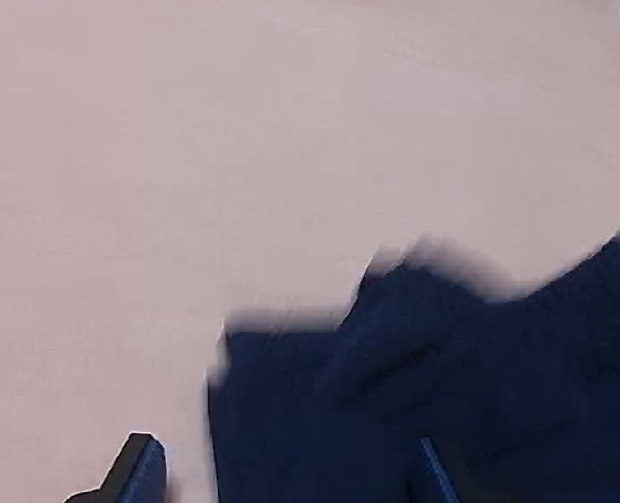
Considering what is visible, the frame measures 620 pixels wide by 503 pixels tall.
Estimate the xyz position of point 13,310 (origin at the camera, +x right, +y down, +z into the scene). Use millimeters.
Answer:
(-100, 18, 163)

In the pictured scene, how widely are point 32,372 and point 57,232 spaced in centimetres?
5.7

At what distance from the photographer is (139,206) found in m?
0.206

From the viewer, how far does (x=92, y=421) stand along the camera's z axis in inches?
5.87

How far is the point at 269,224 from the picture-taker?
0.220 metres

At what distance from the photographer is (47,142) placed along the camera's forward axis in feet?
0.700

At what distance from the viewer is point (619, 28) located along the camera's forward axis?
596 mm

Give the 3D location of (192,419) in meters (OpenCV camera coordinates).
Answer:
(-0.036, 0.052, 0.160)

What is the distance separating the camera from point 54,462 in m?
0.137

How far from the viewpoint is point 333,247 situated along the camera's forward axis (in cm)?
22.2

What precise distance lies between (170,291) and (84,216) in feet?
0.155

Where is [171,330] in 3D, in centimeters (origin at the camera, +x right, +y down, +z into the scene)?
(-4.6, 2.6, 17.6)

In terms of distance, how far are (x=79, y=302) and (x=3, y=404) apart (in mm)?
44

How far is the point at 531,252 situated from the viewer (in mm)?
261

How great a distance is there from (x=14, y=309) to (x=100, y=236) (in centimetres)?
4.4

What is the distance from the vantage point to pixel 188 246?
0.200 m
